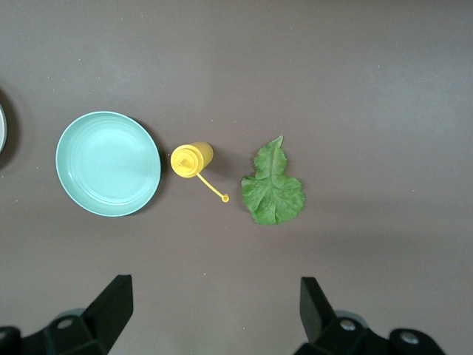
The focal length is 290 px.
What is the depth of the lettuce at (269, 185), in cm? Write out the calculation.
Actual size ~ 14.3 cm
Edges: (257, 154), (283, 221)
Size in the image = sqrt((283 - 257)**2 + (221 - 154)**2) = 72 px
Depth = focal length * actual size / size in the image = 290 * 14.3 / 72 = 57.6 cm
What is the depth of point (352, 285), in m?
0.588
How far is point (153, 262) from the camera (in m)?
0.593
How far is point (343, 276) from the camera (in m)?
0.586
